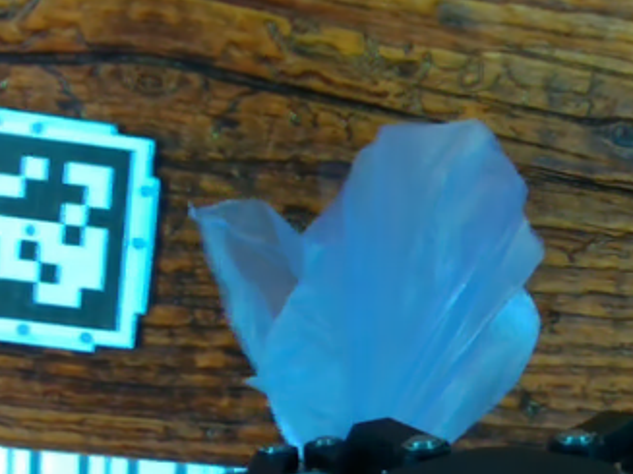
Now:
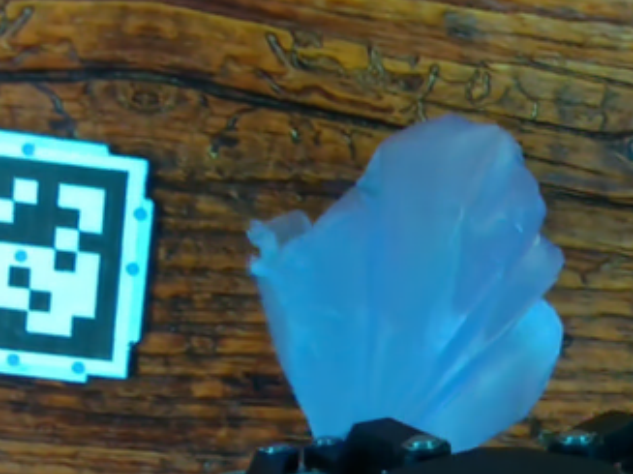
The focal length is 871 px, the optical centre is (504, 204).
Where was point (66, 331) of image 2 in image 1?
[74, 303]
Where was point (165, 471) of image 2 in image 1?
[169, 438]
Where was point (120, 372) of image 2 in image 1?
[127, 342]
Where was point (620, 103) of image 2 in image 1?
[606, 90]
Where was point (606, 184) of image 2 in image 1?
[593, 168]
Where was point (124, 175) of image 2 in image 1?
[130, 153]
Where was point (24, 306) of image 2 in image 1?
[33, 278]
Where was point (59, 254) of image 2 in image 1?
[67, 229]
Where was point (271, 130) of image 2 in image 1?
[271, 113]
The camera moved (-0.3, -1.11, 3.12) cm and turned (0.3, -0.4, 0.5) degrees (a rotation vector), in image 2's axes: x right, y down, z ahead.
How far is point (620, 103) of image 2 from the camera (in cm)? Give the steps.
Match in image 1: (606, 90)
Lens distortion: small
Without the rotation = (606, 90) rotated by (-0.3, 0.4, -0.5) degrees = (611, 94)
Shift in x = 611 - 620 = -9 px, too small to triangulate
Depth: about 70.9 cm
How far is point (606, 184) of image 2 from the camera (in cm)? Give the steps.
Match in image 1: (593, 168)
Lens distortion: small
Without the rotation = (593, 168) rotated by (-0.3, 0.4, -0.5) degrees = (599, 172)
Shift in y = 172 - 184 = -12 px
Pixels from centre = 172 - 204 = -32 px
Depth = (focal length * move down - pixels from centre * move ahead) / shift = (871 * (-1.11) - (-32) * 3.12) / (-12) = (-966.81 - (-99.84)) / (-12) = -866.97 / (-12) = 72.2 cm
